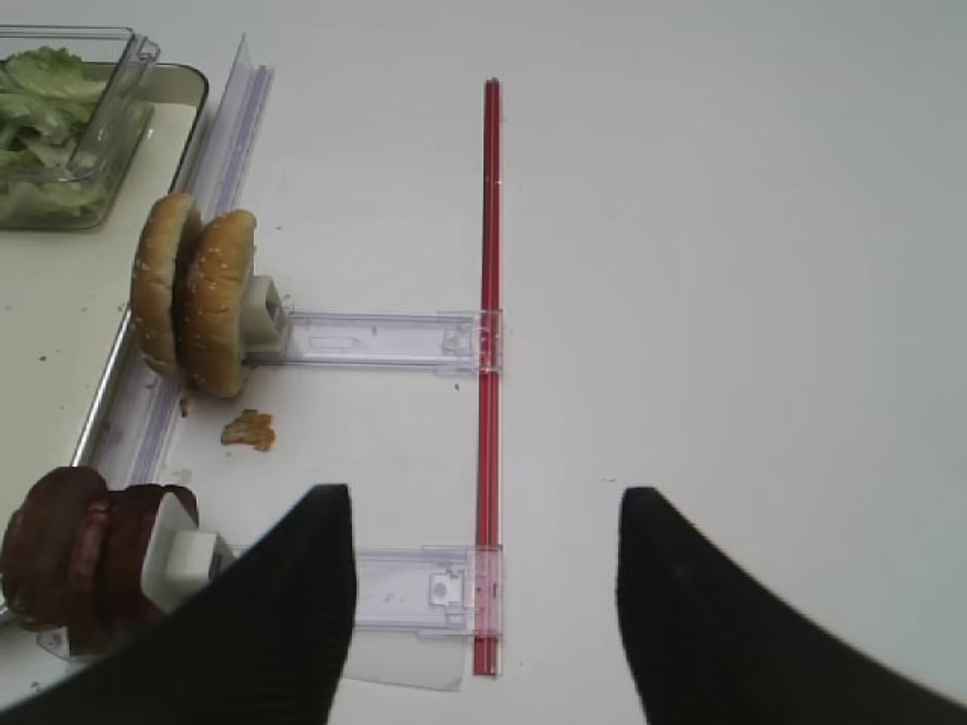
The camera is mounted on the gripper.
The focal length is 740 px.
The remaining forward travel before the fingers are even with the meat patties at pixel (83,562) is 12.4 cm.
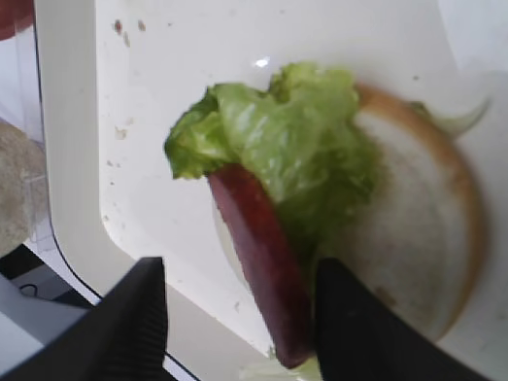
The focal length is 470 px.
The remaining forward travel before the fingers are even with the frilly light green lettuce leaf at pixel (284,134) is 1.2 cm.
